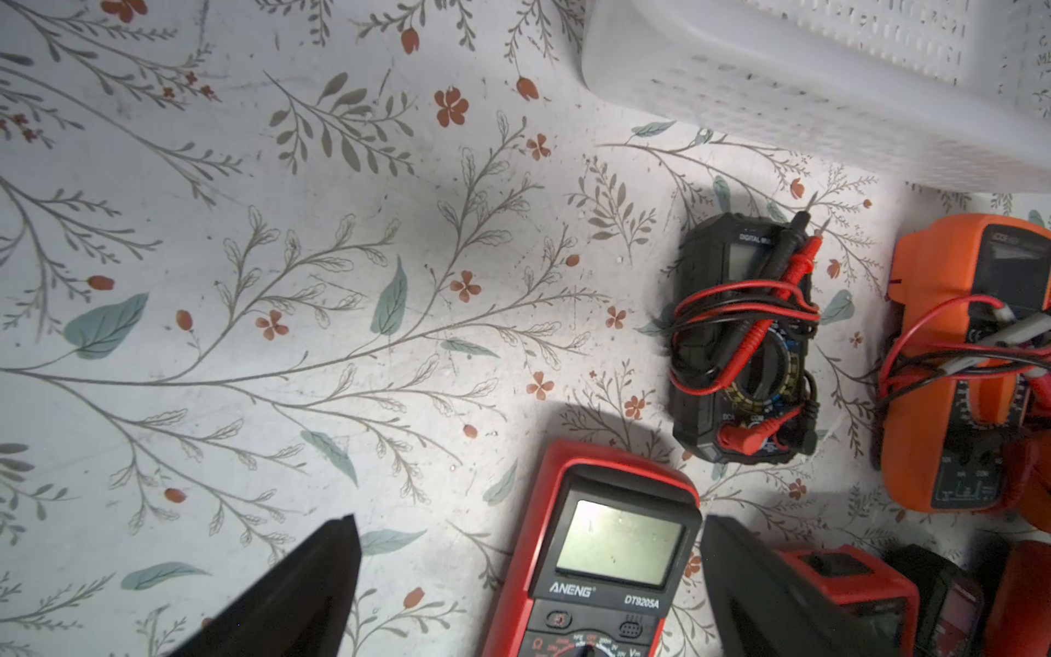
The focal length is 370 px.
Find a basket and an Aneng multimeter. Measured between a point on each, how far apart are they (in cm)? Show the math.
Basket: pixel (906, 90), depth ≈ 10.7 cm
Aneng multimeter: pixel (611, 523), depth ≈ 17.7 cm
Offset in the image plane ≈ 16.8 cm
Depth offset = 17.7 − 10.7 = 7.0 cm
Total distance = √(offset in the image plane² + depth offset²) = √(16.8² + 7.0²) = 18.2 cm
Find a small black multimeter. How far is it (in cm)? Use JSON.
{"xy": [728, 247], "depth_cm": 18.4}
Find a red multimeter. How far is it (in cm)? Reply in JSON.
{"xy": [855, 580], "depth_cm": 21.8}
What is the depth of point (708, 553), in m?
0.094
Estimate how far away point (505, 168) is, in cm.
18.4
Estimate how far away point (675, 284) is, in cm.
21.2
